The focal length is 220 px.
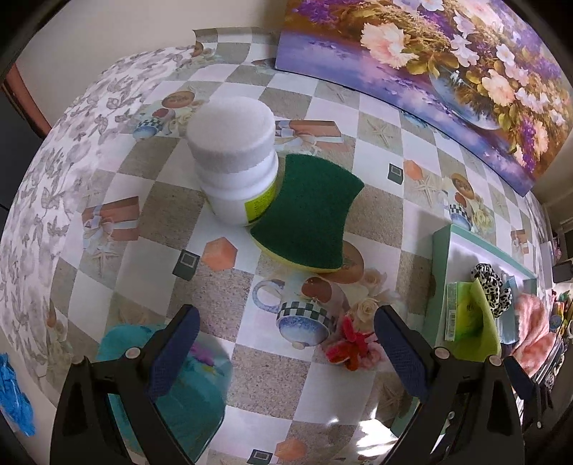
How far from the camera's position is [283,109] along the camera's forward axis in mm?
237

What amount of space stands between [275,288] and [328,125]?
0.201 m

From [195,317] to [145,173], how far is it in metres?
0.188

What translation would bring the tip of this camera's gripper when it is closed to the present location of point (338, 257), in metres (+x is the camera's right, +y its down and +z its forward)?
(0.042, -0.026, 0.036)

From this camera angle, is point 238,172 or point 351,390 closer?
point 238,172

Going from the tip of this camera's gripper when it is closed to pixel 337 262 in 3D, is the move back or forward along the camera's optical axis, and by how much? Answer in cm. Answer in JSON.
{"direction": "forward", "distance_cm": 3.5}

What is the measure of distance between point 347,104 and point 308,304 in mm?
266

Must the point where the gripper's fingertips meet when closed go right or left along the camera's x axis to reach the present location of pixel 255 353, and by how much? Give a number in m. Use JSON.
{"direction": "left", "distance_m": 0.025}

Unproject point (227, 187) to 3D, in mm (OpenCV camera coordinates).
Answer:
(-34, -35, 124)

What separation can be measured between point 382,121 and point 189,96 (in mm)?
273

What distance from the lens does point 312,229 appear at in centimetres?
17.0

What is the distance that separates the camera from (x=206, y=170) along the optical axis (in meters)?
0.112

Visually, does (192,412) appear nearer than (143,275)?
Yes

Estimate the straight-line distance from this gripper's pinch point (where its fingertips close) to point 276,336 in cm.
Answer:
5.9

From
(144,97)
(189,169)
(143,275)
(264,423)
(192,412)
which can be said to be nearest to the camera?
(192,412)

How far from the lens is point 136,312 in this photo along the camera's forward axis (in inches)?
6.44

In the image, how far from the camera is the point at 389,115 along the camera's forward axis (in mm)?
256

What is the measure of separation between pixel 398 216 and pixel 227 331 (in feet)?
0.666

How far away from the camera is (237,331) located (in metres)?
0.171

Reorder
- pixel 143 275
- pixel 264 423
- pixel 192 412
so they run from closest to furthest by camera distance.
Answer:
pixel 192 412 → pixel 264 423 → pixel 143 275

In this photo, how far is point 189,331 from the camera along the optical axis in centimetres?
9.5

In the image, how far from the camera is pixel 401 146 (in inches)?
9.44

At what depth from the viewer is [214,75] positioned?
0.253 m

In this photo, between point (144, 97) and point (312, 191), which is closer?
point (312, 191)

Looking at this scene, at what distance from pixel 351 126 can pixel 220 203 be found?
0.202 metres

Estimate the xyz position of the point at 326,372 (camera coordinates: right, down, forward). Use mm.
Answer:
(36, 111, 167)

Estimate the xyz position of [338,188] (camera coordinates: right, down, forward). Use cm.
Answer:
(4.5, -4.9, 18.0)
